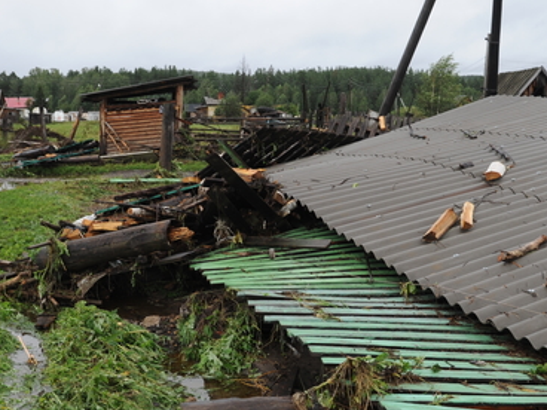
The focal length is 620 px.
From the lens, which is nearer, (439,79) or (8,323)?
(8,323)

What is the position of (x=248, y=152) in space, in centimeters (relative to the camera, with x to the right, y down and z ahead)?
(-60, -126, 1522)

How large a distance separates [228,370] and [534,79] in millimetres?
19139

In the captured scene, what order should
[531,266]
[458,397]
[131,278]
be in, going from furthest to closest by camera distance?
[131,278] > [531,266] > [458,397]

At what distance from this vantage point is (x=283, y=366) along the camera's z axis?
6.76m

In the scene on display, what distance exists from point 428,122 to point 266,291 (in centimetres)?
921

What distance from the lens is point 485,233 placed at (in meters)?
6.75

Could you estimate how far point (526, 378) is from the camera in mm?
4552

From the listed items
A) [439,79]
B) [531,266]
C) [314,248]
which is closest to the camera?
[531,266]

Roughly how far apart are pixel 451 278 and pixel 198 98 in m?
76.7

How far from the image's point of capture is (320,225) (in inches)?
360

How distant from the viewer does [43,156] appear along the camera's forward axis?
2750 centimetres

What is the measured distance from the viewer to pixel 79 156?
88.9 ft

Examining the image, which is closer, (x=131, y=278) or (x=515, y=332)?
(x=515, y=332)

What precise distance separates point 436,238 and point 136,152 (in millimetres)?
23134

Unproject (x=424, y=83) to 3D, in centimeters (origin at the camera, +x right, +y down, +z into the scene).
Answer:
(1252, -998, 5285)

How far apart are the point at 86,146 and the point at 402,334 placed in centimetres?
2580

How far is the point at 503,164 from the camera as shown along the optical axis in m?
8.74

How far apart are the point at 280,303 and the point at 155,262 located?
11.4 ft

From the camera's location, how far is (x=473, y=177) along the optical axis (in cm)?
863

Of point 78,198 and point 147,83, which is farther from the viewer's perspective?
point 147,83

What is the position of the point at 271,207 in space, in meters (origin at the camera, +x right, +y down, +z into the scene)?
(-0.04, 0.04, 9.16)

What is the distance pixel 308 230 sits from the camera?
9.01 m
